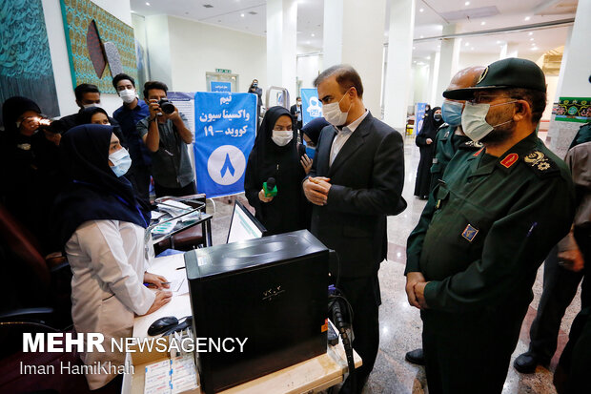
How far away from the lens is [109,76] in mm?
3908

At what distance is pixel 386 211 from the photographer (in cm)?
135

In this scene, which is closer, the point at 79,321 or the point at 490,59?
the point at 79,321

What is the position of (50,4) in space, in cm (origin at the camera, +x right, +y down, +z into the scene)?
(-221, -174, 269)

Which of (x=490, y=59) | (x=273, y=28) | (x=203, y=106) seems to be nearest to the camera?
(x=203, y=106)

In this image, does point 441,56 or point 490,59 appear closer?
point 441,56

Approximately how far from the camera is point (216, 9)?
9.52m

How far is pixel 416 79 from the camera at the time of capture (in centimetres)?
2208

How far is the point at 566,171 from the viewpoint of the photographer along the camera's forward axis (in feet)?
2.97

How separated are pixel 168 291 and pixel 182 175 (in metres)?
1.85

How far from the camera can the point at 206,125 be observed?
372 cm

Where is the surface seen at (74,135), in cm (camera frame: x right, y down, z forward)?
(-91, -25, 123)

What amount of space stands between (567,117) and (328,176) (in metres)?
4.48

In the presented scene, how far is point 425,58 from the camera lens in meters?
18.9

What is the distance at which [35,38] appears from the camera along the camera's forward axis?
7.86ft

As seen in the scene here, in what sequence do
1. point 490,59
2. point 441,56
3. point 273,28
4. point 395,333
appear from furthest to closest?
point 490,59, point 441,56, point 273,28, point 395,333

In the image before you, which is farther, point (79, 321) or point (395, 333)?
point (395, 333)

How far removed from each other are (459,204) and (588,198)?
2.93 ft

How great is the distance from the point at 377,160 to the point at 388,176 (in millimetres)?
86

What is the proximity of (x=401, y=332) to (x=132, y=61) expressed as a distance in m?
5.78

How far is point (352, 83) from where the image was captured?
4.71 ft

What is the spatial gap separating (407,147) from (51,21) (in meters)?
10.4

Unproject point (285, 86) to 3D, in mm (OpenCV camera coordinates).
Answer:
(-263, -2909, 7824)
